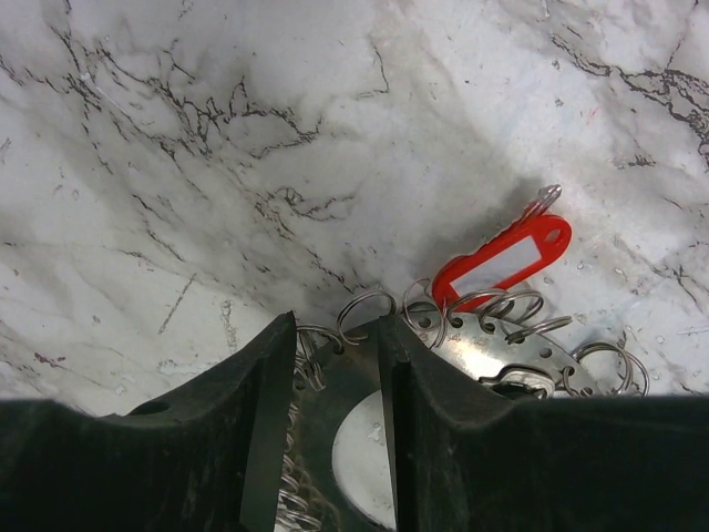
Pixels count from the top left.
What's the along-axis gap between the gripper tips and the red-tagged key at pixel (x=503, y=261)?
0.015 m
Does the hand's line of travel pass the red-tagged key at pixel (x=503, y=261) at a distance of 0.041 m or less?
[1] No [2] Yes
[1] No
